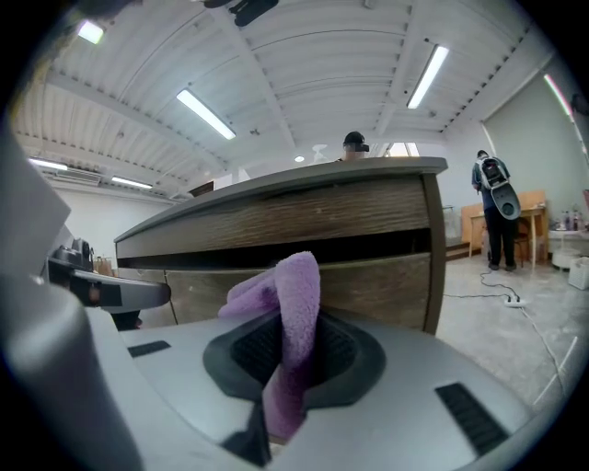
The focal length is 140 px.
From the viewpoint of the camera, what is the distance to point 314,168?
0.383ft

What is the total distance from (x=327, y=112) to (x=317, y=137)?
2.304 feet

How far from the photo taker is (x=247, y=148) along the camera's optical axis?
2791 mm

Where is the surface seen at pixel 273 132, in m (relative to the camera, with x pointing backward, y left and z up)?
(-2.423, 0.479, 2.074)

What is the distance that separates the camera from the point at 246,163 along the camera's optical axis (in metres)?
3.06

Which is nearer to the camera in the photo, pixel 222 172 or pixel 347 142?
pixel 347 142

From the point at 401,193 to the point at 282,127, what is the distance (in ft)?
9.25

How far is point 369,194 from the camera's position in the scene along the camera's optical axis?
111 mm

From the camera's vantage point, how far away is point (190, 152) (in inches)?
87.35

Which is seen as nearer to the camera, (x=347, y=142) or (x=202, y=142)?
(x=347, y=142)

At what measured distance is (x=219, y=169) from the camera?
3172 mm

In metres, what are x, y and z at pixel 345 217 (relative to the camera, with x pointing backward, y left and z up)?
(-0.116, -0.042, 0.015)

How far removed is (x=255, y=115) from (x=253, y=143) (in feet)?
2.61

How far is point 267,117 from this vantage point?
78.92 inches

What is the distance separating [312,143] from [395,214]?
3.29 m

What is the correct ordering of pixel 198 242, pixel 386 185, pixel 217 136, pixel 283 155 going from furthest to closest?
pixel 283 155 → pixel 217 136 → pixel 198 242 → pixel 386 185

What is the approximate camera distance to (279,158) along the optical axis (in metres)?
2.93
